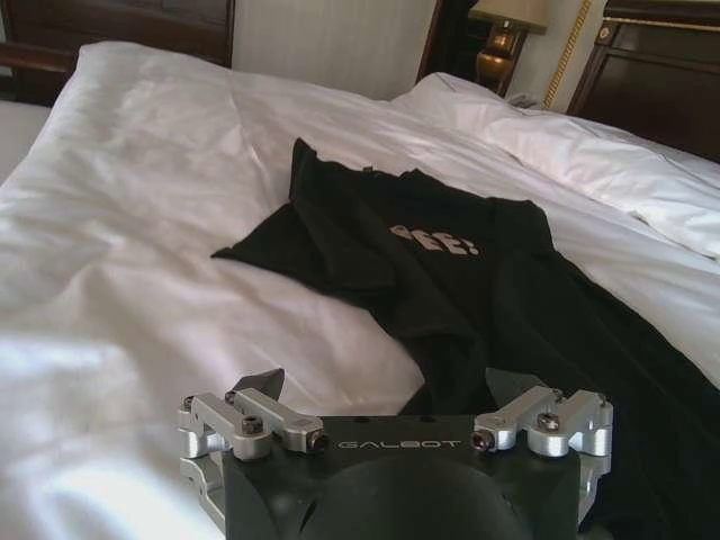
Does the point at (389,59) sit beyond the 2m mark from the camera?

Yep

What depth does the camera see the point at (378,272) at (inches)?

16.4in

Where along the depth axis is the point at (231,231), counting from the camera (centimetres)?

48.4cm

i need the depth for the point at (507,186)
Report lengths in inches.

35.0in

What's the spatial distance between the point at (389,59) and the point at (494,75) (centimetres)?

131.5cm

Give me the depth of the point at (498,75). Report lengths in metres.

2.472m

